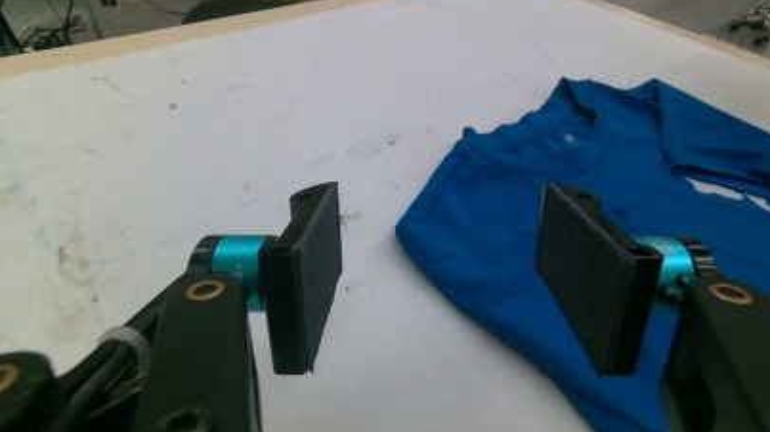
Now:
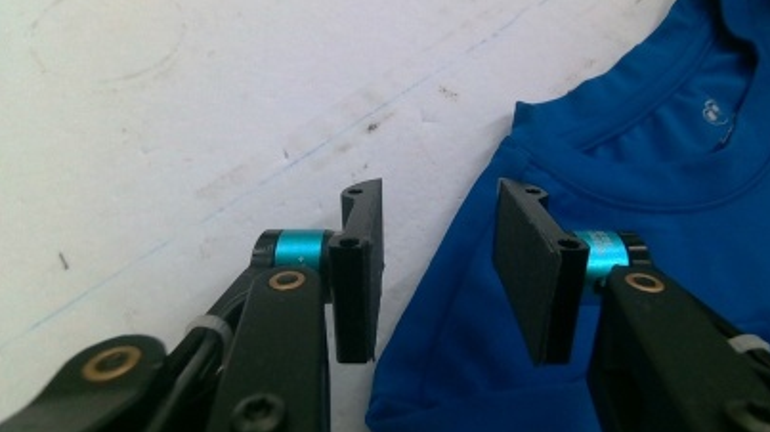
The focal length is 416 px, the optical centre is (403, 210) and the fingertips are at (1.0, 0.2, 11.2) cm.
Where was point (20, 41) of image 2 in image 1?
[214, 107]
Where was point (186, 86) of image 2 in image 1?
[296, 125]
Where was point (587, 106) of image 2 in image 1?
[503, 135]
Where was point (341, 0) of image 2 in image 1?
[373, 92]
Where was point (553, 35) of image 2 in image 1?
[487, 108]
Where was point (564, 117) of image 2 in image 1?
[490, 140]
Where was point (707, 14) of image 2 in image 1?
[570, 100]
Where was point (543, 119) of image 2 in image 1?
[479, 140]
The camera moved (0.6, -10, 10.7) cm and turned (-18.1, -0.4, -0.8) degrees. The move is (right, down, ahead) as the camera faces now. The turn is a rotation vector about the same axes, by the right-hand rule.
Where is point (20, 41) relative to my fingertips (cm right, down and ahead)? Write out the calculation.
In image 1: (214, 107)
Lens distortion: small
Corrected for the turn = (214, 107) rotated by (18.1, 0.4, 0.8) degrees = (193, -53)
Parallax in x = 193 − 20 = 173 px
Pixels from centre = 193 − 403 = -210 px
Depth = (focal length × move right − pixels from centre × move ahead) ÷ parallax = (416 × 0.6 − (-210) × 10.7) ÷ 173 = (249.6 − (-2247)) ÷ 173 = 2496.6 ÷ 173 = 14.4 cm
Right of the camera = (x − centre x) × depth ÷ focal length = (20 − 403) × 14.4 ÷ 416 = -13.3 cm
Down from the camera = (y − centre y) × depth ÷ focal length = (41 − 210) × 14.4 ÷ 416 = -5.8 cm
From the fingertips = (right, down, depth) − fingertips = (-13.3, -5.8, 14.4) − (1.0, 0.2, 11.2) = (-14.3, -6.0, 3.2) cm
If I closed now, would that point be between the fingertips? no
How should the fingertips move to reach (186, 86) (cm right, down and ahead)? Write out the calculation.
In image 1: (296, 125)
Lens distortion: small
Corrected for the turn = (296, 125) rotated by (18.1, 0.4, 0.8) degrees = (288, -28)
Parallax in y = -28 − 86 = -114 px
Pixels from centre = -28 − 210 = -238 px
Depth = (focal length × move down − pixels from centre × move ahead) ÷ parallax = (416 × (-10) − (-238) × 10.7) ÷ (-114) = (-4160 − (-2546.6)) ÷ (-114) = -1613.4 ÷ (-114) = 14.2 cm
Right of the camera = (x − centre x) × depth ÷ focal length = (186 − 403) × 14.2 ÷ 416 = -7.4 cm
Down from the camera = (y − centre y) × depth ÷ focal length = (86 − 210) × 14.2 ÷ 416 = -4.2 cm
From the fingertips = (right, down, depth) − fingertips = (-7.4, -4.2, 14.2) − (1.0, 0.2, 11.2) = (-8.4, -4.4, 3.0) cm
If I closed now, would that point be between the fingertips? no
